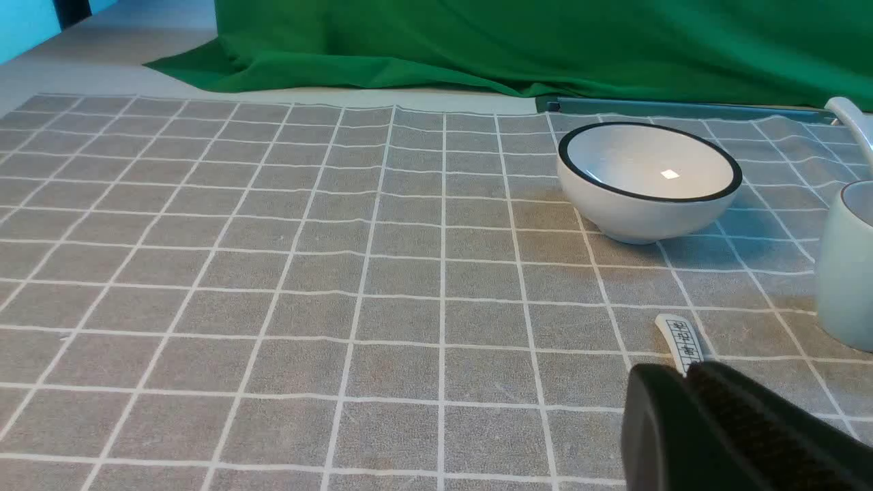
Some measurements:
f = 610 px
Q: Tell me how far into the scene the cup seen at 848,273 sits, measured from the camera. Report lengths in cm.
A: 31.7 centimeters from the camera.
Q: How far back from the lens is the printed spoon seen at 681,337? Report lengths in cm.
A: 32.9 centimeters.
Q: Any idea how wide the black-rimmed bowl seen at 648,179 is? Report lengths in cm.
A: I'd estimate 10.6 centimeters.
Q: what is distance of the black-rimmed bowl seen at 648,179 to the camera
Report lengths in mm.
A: Close to 439 millimeters.
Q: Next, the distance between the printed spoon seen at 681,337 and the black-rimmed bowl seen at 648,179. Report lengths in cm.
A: roughly 14.8 centimeters
